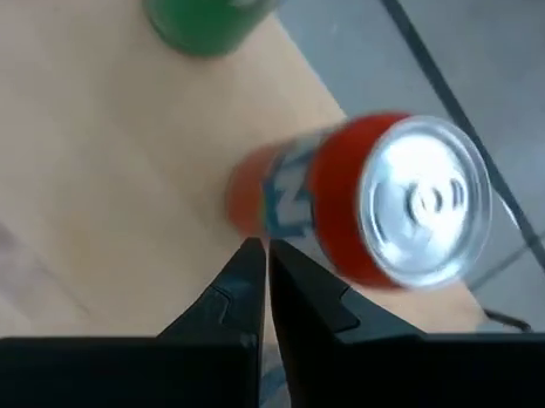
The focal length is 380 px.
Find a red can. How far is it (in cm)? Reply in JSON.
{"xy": [369, 191], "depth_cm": 11.9}
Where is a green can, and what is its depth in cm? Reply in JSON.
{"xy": [205, 17], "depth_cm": 16.9}
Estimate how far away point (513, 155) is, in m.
1.684
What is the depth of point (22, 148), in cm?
19.6
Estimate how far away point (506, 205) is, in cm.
167.2
